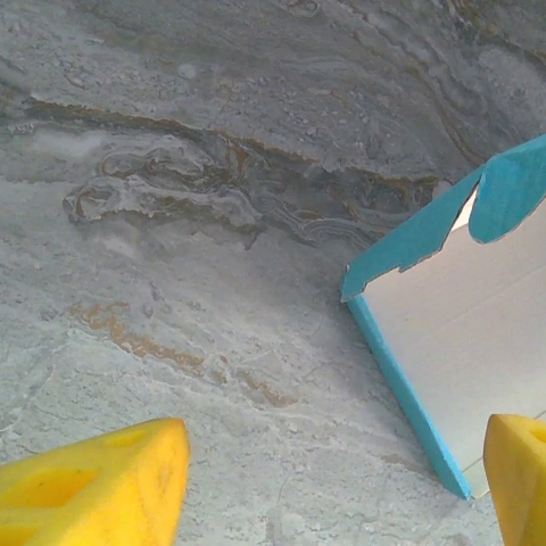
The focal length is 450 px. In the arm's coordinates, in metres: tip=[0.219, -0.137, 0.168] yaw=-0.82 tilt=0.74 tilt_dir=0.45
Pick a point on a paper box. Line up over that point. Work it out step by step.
Paper box: pixel (523, 296)
Where the gripper would land: (259, 410)
Offset right in the image ≈ 0.169 m
Offset up in the image ≈ 0.070 m
Image right, in the arm's axes = (cos(yaw), sin(yaw)) = (cos(-0.82), sin(-0.82)) = (0.682, -0.731)
Image up, in the arm's axes = (-sin(yaw), cos(yaw)) = (0.731, 0.682)
Move = offset right × image right + offset up × image up = 0.169 × (0.682, -0.731) + 0.070 × (0.731, 0.682) = (0.166, -0.076) m
New position = tip + move = (0.219, -0.137) + (0.166, -0.076) = (0.385, -0.213) m
Distance to move = √(0.166² + (-0.076)²) = 0.183 m
Lined up before the move (within 0.02 m)? 0.183 ≥ 0.02, so no
